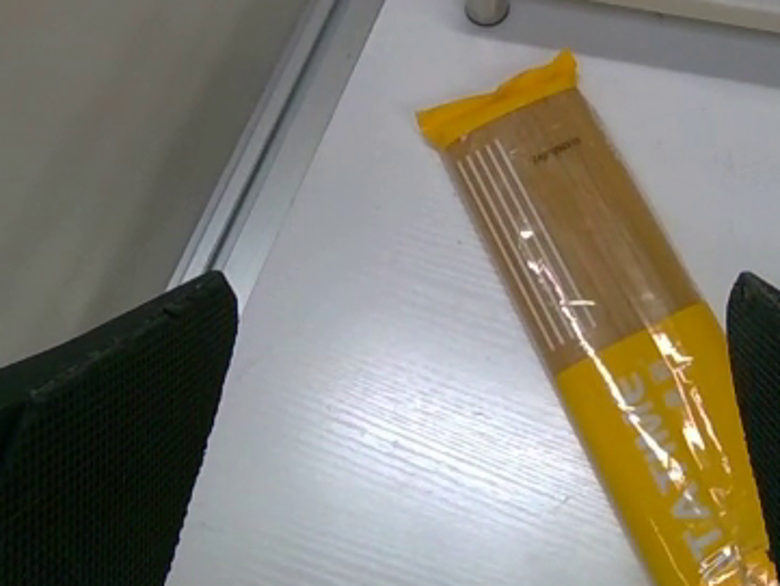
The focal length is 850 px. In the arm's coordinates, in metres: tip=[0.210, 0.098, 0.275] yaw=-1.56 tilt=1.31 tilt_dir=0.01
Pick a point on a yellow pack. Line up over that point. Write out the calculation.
Yellow pack: at (597, 336)
Where the gripper would land: (498, 467)
Gap right in the picture ≈ 0.046 m
Gap up in the picture ≈ 0.057 m
Picture right, in the arm's axes = (cos(yaw), sin(yaw)) = (cos(-1.56), sin(-1.56)) = (0.011, -1.000)
Picture up, in the arm's axes = (-sin(yaw), cos(yaw)) = (1.000, 0.011)
Move = gap right × picture right + gap up × picture up = 0.046 × (0.011, -1.000) + 0.057 × (1.000, 0.011) = (0.058, -0.045) m
Goal = tip + move = (0.210, 0.098) + (0.058, -0.045) = (0.268, 0.053) m
Length of the move = √(0.058² + (-0.045)²) = 0.073 m
Lined up already (within 0.02 m)? 0.073 ≥ 0.02, so no
